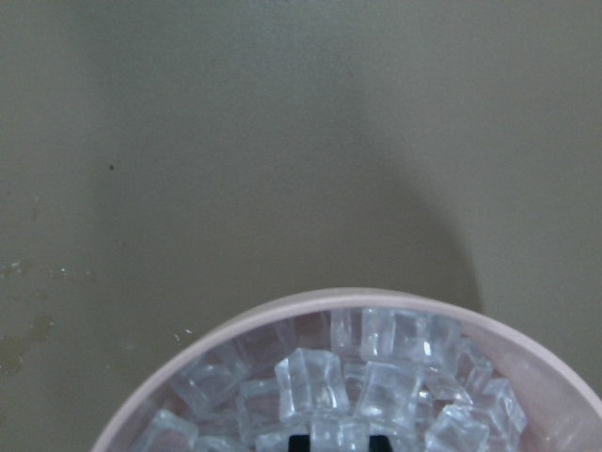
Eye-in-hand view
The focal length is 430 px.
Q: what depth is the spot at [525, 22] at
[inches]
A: Its depth is about 8.6in.
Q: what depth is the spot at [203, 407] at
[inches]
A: Its depth is about 7.1in.
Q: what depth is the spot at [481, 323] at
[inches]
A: Its depth is about 5.4in.
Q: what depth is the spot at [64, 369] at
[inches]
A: Its depth is about 9.3in.
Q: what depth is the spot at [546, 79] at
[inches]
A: Its depth is about 8.8in.
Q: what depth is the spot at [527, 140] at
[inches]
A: Its depth is about 8.9in.
